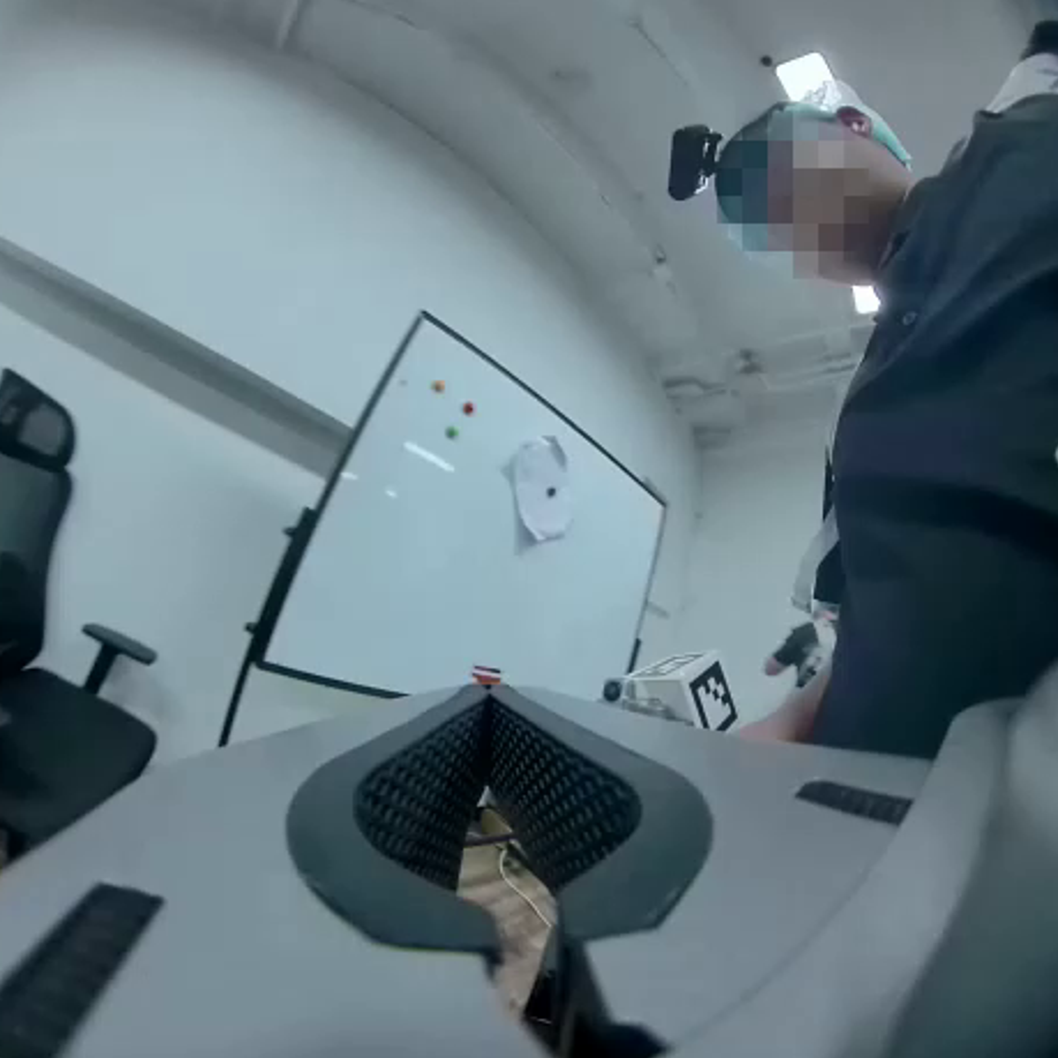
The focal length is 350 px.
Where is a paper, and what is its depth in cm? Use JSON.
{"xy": [540, 466], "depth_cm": 104.6}
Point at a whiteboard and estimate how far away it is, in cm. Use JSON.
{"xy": [422, 582], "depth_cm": 83.1}
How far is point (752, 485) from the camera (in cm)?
229.8
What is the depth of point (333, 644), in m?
0.69
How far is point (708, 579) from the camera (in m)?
2.33
